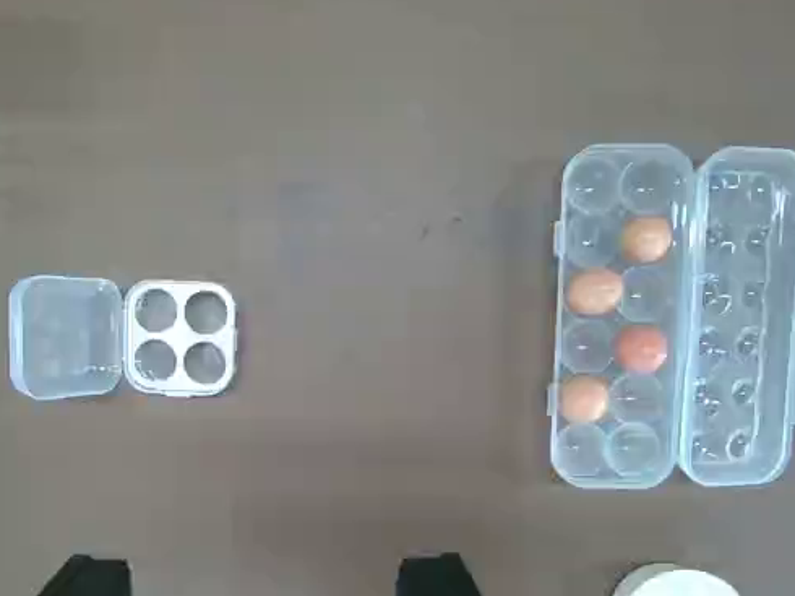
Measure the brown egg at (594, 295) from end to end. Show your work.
Actual size ≈ 3.8 cm
Edges: (594, 270), (594, 314)
Size in the image = 314 - 270 = 44 px
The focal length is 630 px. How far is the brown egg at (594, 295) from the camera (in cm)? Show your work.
Distance = focal length · actual size / size in the image = 630 · 3.8 / 44 = 54.4 cm
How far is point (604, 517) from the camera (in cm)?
60.7
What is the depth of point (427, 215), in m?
0.586
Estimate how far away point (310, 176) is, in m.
0.587
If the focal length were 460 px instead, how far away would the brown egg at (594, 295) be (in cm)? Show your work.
Distance = focal length · actual size / size in the image = 460 · 3.8 / 44 = 39.7 cm
